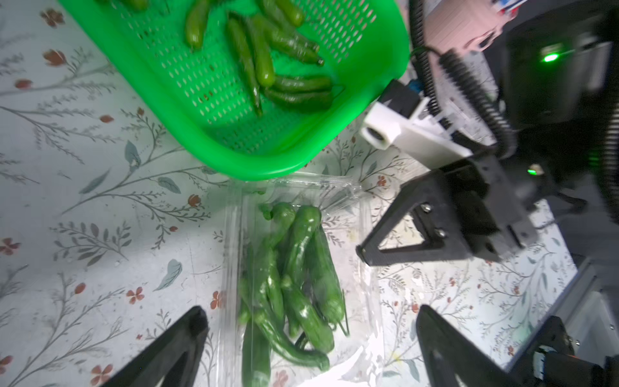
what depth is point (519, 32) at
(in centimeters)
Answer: 15.3 cm
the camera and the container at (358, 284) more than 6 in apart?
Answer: yes
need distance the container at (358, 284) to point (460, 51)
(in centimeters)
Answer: 38.4 cm
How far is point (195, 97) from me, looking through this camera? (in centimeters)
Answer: 23.2 cm
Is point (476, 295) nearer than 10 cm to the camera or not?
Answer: no
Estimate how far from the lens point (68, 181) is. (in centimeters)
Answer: 18.4 cm
